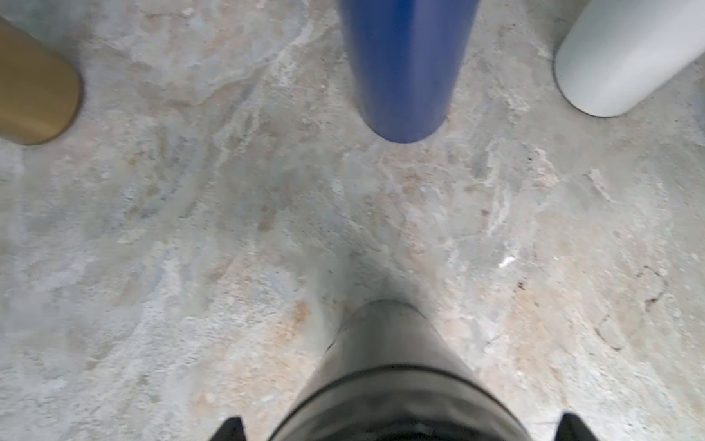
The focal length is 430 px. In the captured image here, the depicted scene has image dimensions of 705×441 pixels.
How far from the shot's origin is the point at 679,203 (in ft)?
0.865

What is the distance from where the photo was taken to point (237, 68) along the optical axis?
1.022 ft

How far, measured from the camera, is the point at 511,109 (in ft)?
0.934

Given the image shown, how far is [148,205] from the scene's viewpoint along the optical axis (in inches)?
12.14

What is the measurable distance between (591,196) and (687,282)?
78 mm

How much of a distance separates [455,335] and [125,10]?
317 mm

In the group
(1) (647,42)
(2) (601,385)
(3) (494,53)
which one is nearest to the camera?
(1) (647,42)

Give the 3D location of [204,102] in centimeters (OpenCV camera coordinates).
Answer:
(-10.2, -7.8, 31.2)

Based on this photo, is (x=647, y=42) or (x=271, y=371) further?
(x=271, y=371)

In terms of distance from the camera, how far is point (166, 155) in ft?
1.020

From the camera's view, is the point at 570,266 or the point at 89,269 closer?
the point at 570,266

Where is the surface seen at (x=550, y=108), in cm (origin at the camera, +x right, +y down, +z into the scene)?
(13.8, -7.2, 28.1)

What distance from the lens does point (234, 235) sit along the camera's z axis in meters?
0.299

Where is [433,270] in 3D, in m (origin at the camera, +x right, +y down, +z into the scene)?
(0.054, 0.030, 0.280)

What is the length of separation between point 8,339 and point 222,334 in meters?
0.138

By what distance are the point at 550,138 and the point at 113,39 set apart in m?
0.317

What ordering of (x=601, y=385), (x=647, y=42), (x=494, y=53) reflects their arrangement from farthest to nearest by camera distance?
(x=494, y=53)
(x=601, y=385)
(x=647, y=42)

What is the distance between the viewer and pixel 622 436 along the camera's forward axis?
0.836ft

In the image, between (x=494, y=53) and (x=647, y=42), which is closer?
(x=647, y=42)

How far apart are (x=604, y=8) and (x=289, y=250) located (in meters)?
0.228

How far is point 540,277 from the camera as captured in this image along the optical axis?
0.271m

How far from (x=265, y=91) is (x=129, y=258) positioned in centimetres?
13.7

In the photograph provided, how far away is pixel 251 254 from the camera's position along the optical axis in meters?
0.296
